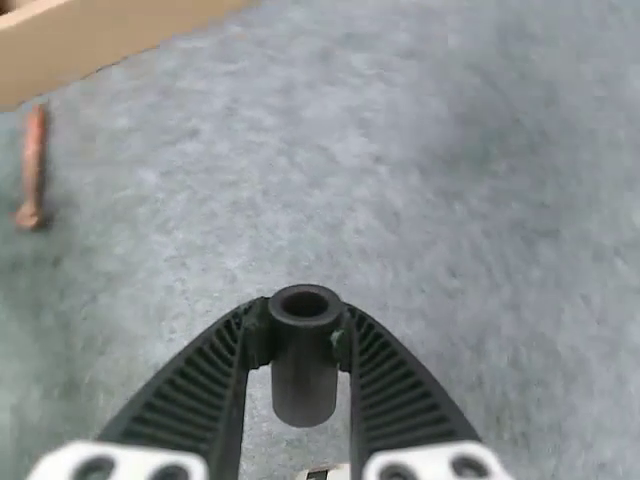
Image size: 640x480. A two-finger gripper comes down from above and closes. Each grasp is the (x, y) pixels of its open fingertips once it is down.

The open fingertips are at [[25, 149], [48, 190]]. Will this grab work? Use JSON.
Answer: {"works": false, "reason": "slips"}

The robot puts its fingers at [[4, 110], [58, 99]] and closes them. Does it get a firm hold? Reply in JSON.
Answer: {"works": false, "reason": "misses"}

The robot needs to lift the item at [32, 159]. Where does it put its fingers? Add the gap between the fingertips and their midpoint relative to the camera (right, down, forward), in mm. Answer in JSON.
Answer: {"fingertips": [[15, 172], [58, 171]], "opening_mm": 29, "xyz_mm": [-185, -43, 285]}

